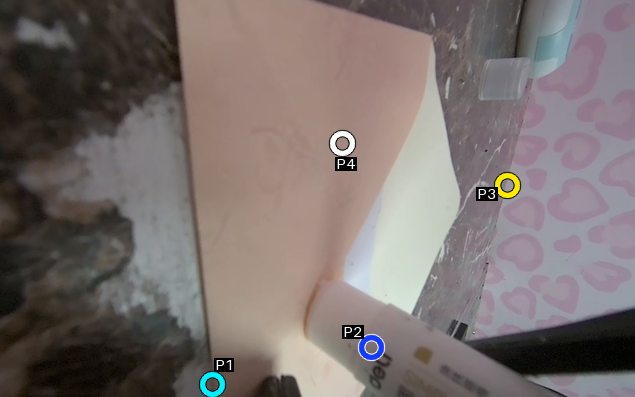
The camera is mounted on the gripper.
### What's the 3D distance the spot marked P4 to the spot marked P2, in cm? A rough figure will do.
approximately 6 centimeters

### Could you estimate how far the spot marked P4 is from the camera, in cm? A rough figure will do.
approximately 10 centimeters

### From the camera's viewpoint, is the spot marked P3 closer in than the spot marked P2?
no

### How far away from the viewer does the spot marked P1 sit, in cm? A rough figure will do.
approximately 7 centimeters

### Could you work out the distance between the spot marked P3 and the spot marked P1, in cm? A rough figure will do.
approximately 70 centimeters

